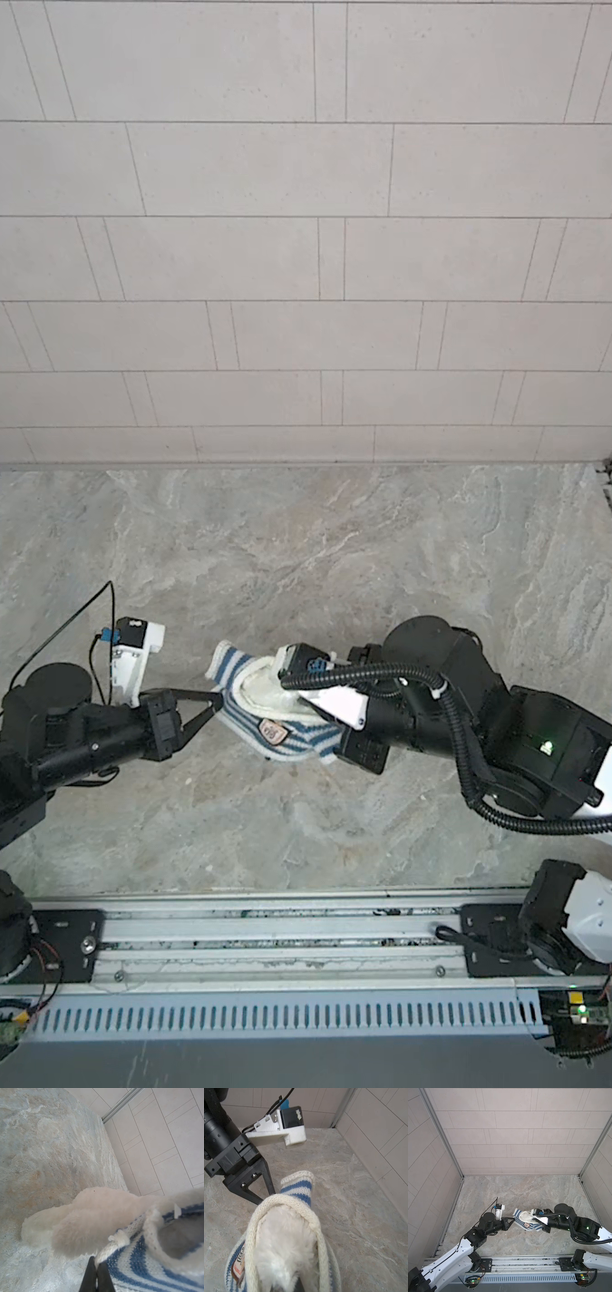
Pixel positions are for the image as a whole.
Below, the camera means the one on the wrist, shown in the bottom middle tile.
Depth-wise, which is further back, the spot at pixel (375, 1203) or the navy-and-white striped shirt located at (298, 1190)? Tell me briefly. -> The spot at pixel (375, 1203), I'd say.
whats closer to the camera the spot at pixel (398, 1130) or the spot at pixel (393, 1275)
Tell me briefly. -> The spot at pixel (393, 1275), it seems.
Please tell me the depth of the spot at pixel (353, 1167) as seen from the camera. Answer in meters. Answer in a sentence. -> I'd estimate 0.679 m.
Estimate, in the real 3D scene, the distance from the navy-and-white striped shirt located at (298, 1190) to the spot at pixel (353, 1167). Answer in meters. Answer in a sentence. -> I get 0.588 m.
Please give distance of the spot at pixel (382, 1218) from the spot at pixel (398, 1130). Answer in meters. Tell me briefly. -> Straight line: 0.329 m.
